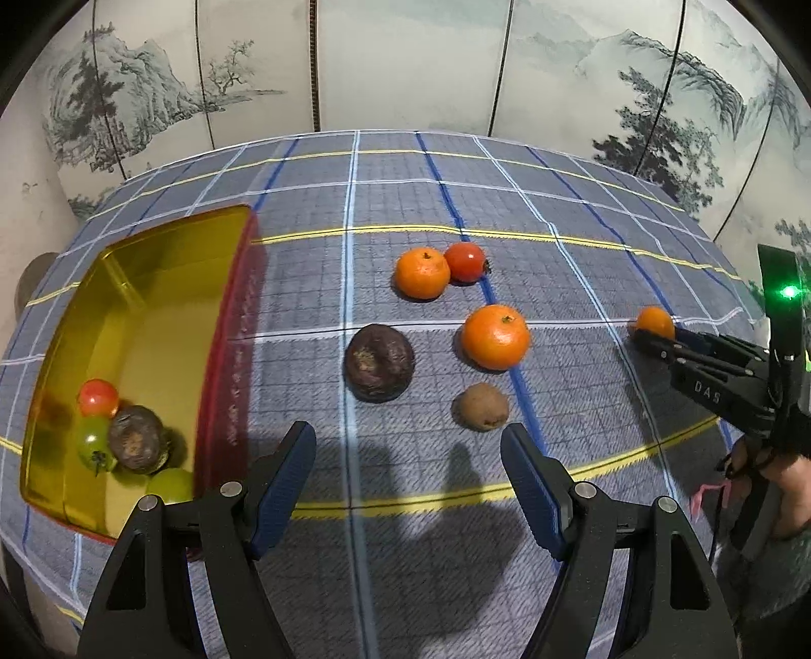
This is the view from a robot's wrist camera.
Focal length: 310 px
Q1. Put a dot at the midpoint of the small round brown fruit at (378, 360) and the green fruit at (173, 483): is the green fruit at (173, 483) to the dot's left or right?
A1. Left

Q2. Would the green fruit at (173, 483) have to move rightward in the picture to reach its centre?
A2. Yes

Q3. With image rows numbered from the top starting at zero, is the row number of the green fruit at (173, 483) larger than that of the red tomato at (466, 259)?
A3. Yes

